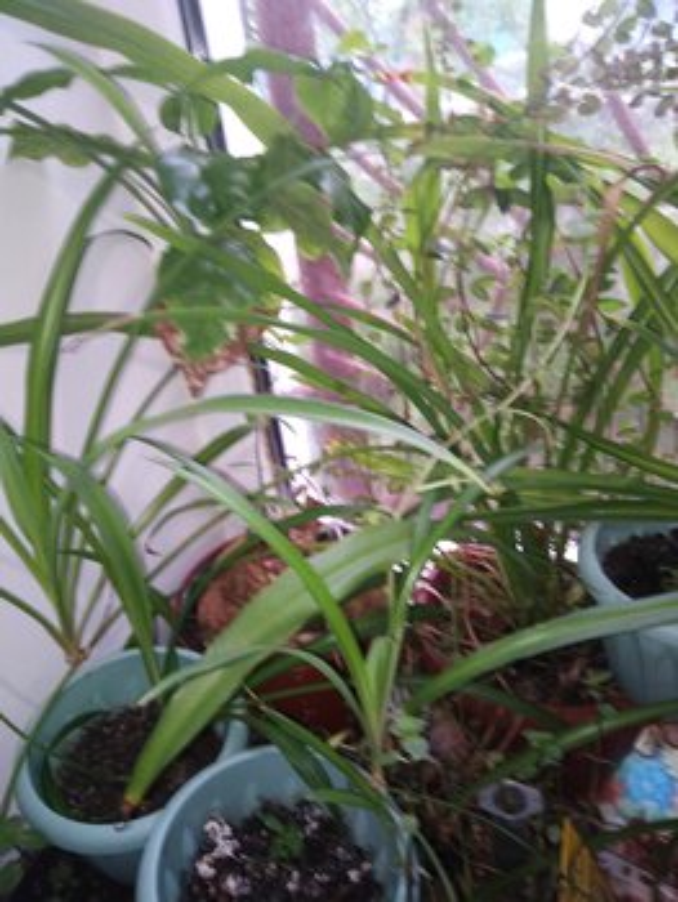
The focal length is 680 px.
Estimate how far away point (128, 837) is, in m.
0.496
